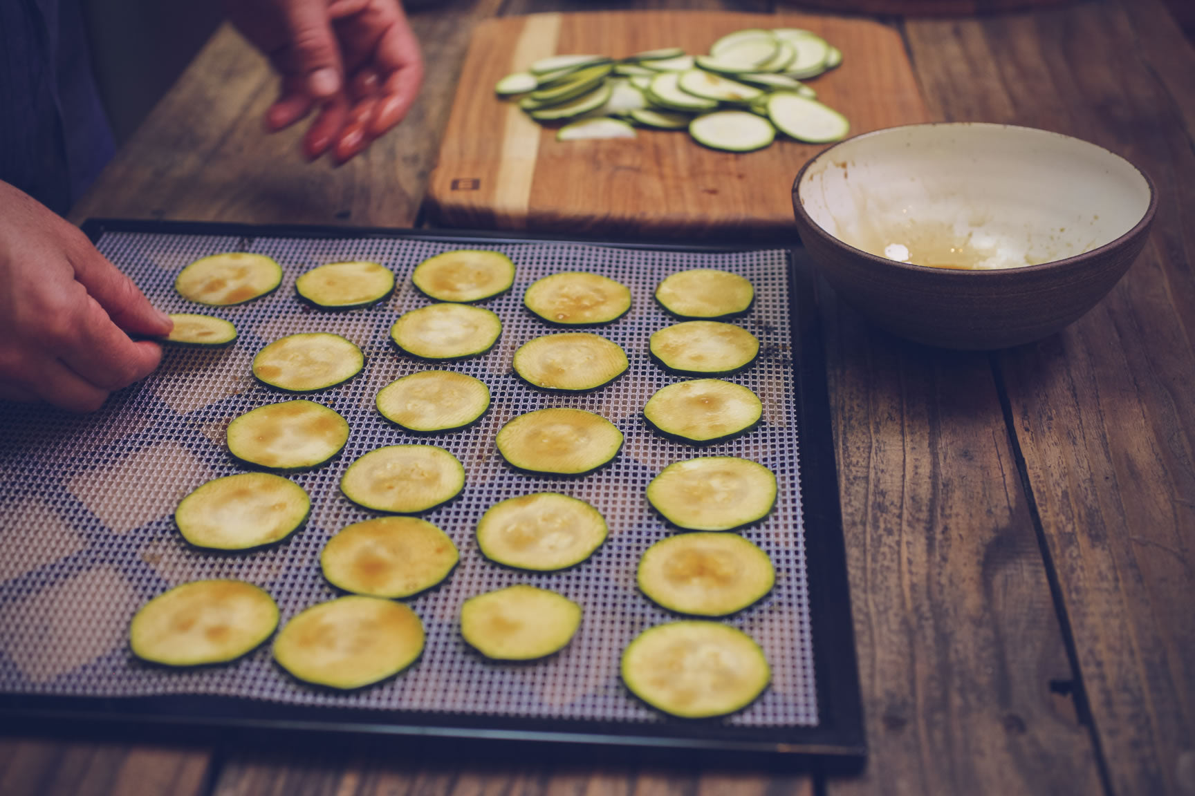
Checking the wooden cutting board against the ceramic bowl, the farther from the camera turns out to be the wooden cutting board.
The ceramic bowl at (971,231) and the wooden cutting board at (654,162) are 0.20 meters apart.
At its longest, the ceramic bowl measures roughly 0.18 meters.
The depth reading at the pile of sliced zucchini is 0.79 meters.
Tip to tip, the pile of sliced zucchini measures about 0.22 meters.
